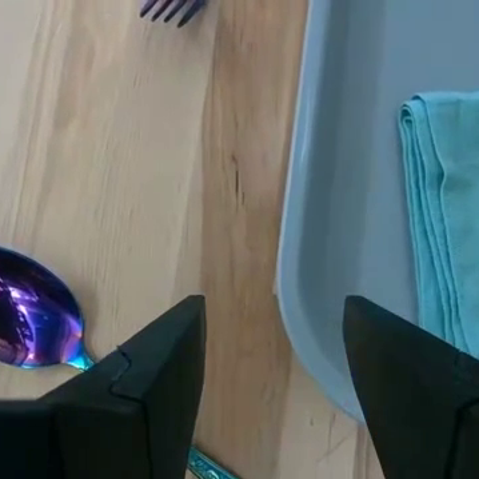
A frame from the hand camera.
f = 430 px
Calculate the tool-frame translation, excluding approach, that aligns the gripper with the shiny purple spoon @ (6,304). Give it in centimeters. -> Shift 10.3 centimeters left and 2.5 centimeters down.
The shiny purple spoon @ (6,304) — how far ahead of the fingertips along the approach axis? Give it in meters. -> Estimated 0.053 meters.
